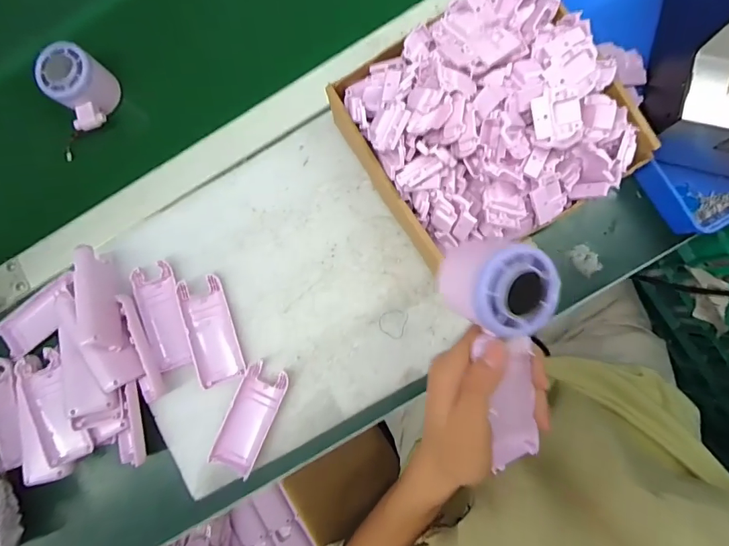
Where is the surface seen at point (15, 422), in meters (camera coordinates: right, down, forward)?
(-0.339, 0.145, 0.423)

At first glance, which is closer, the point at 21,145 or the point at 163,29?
the point at 163,29

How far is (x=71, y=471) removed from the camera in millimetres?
413

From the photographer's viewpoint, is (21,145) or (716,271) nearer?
(716,271)

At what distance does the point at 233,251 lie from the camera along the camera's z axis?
0.439 m

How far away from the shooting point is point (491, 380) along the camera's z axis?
27.5 cm

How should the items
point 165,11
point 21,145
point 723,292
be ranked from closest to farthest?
point 723,292
point 165,11
point 21,145

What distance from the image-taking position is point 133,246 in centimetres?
44.7

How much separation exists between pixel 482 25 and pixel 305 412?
37.6 cm

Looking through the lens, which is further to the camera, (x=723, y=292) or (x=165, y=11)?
(x=165, y=11)

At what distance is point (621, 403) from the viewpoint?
0.461 meters

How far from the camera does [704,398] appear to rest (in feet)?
2.050

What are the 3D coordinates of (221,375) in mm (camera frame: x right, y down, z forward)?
(-136, 98, 415)

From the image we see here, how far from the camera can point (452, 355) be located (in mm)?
301

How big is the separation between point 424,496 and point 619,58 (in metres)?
0.424

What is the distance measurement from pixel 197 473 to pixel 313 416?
0.404 feet

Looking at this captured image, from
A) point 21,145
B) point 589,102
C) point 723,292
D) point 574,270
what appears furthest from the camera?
point 21,145

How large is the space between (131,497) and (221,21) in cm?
59.0

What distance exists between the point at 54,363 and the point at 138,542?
20.2 cm

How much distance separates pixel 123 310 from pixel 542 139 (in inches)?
15.62

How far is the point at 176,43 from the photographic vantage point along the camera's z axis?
1.799ft

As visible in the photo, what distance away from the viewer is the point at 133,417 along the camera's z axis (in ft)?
1.348

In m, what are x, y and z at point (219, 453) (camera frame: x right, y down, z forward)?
(-0.136, 0.169, 0.408)
